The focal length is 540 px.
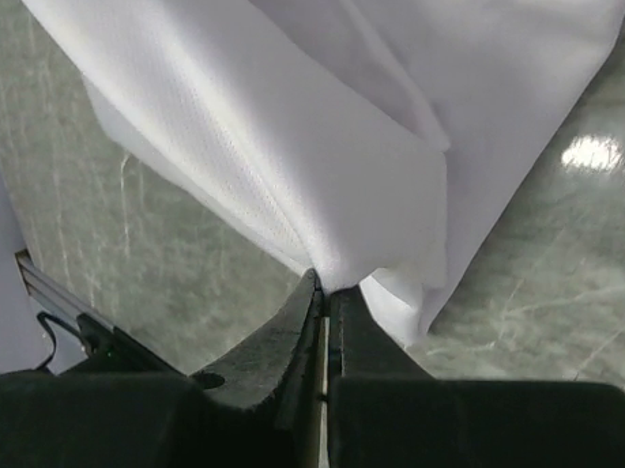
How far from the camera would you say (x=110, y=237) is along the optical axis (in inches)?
21.12

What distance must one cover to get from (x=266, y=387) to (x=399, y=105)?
0.172 meters

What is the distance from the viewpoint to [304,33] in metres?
0.238

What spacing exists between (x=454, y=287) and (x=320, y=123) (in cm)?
13.6

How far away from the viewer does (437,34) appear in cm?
20.6

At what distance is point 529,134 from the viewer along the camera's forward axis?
7.70 inches

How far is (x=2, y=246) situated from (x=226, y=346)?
0.505 meters

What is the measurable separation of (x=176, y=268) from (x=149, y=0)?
33.9cm

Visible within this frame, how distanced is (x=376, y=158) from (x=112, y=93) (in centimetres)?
7.3

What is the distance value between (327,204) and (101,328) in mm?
593

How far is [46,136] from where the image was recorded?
550 millimetres

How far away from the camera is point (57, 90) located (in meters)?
0.489

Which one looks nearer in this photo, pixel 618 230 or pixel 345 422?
pixel 345 422

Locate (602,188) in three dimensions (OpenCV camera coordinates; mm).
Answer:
(107, -17, 190)

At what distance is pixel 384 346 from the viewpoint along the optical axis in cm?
8.9

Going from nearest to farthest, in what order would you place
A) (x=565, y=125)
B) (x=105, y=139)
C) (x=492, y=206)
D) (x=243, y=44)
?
(x=243, y=44) < (x=565, y=125) < (x=492, y=206) < (x=105, y=139)

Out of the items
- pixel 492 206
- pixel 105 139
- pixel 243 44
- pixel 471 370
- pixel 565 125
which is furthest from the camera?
pixel 105 139

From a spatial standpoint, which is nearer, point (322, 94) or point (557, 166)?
point (322, 94)

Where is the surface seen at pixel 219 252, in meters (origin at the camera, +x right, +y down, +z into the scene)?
(-0.068, 0.013, 0.402)

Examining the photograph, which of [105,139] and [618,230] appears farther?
[105,139]

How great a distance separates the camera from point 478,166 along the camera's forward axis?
0.695 feet

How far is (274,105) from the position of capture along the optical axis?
0.141 m

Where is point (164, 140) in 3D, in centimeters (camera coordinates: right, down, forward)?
(-3.8, -2.4, 14.1)
